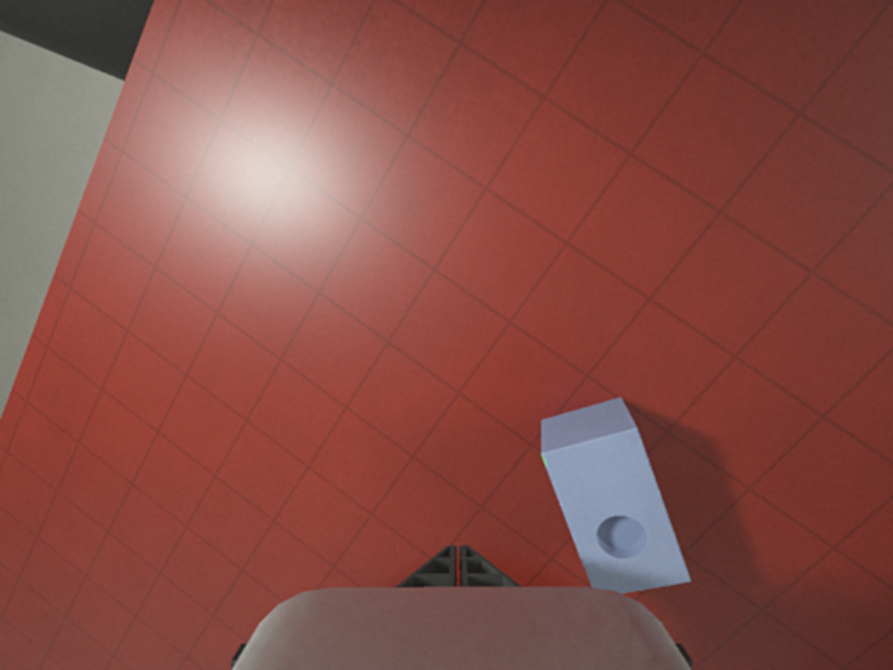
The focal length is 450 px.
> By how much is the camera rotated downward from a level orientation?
74°
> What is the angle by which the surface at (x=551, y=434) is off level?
90°
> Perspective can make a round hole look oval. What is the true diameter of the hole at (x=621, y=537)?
0.017 metres
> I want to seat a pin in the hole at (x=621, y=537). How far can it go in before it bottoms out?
0.006 metres
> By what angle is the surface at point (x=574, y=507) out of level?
0°
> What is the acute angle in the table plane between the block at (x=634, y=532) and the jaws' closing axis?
69°
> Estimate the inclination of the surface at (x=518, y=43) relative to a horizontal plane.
0°
